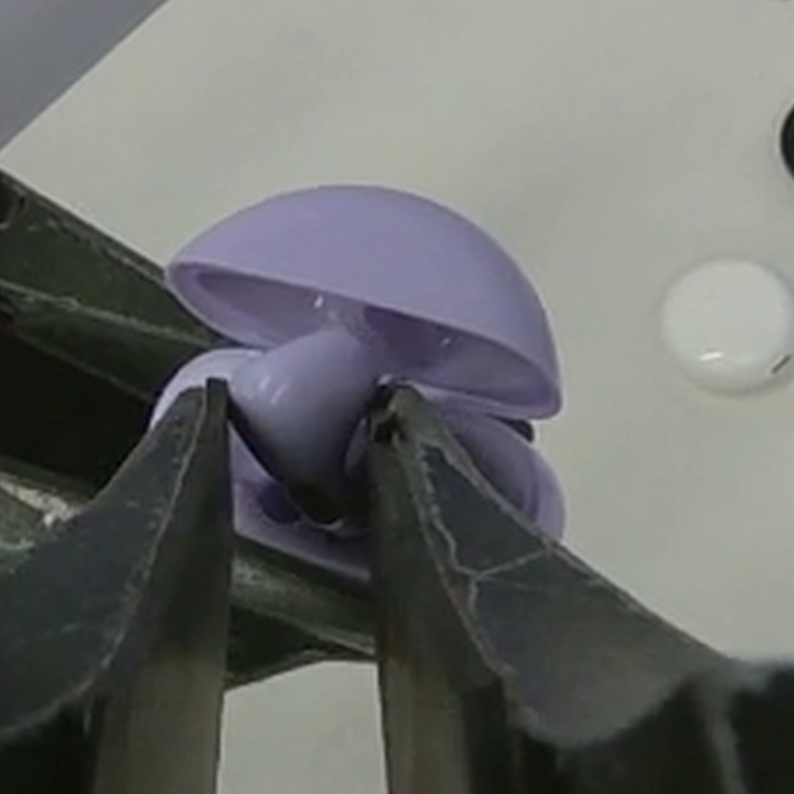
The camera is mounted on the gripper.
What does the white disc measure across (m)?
0.05 metres.
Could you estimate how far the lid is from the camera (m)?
0.14 metres.
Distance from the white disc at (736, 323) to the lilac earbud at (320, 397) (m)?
0.36 metres.
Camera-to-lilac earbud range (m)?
0.15 metres.
